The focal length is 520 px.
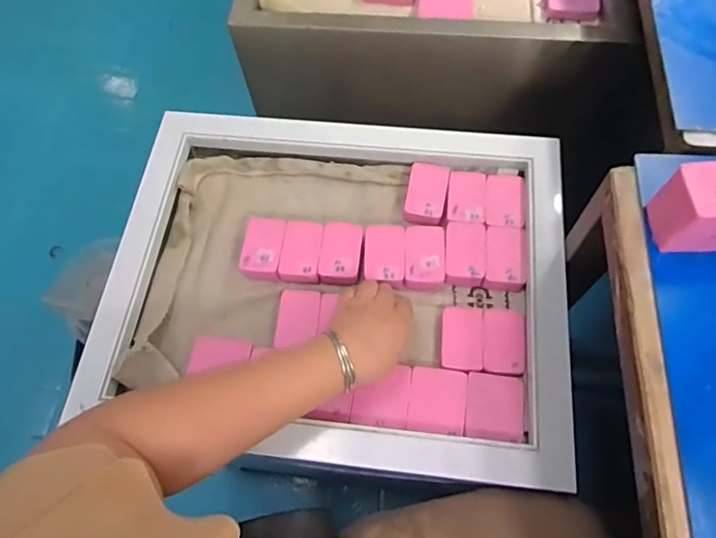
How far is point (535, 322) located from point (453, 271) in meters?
0.105

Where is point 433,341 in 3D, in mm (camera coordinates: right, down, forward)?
(84, 81, 580)

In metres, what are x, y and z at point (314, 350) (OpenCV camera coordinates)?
(-0.038, 0.072, 0.459)

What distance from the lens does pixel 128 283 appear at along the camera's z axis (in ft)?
1.895

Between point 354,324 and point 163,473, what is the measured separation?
20.9 centimetres

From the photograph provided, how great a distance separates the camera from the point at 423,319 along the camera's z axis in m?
0.590

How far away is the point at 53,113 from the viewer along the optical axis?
150.0 centimetres

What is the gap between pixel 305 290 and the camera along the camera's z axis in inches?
23.81

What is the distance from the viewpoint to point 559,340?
53.4 cm

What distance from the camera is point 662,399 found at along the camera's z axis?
0.358 meters

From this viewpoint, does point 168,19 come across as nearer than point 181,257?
No

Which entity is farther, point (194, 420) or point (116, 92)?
point (116, 92)

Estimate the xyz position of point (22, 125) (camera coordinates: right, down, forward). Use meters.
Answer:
(-0.962, -0.409, 1.489)

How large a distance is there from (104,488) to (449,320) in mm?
390

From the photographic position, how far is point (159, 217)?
62.2 centimetres

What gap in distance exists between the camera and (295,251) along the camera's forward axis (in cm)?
60.7

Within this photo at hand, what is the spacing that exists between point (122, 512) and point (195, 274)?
1.277 ft

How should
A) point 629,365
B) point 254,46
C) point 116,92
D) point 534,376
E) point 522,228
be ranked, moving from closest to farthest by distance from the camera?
point 629,365 < point 534,376 < point 522,228 < point 254,46 < point 116,92

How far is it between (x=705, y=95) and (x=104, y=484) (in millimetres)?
568

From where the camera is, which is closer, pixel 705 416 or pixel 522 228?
pixel 705 416

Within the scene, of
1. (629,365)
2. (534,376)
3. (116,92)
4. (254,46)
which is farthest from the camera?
(116,92)

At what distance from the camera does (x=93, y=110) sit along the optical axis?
4.894 feet
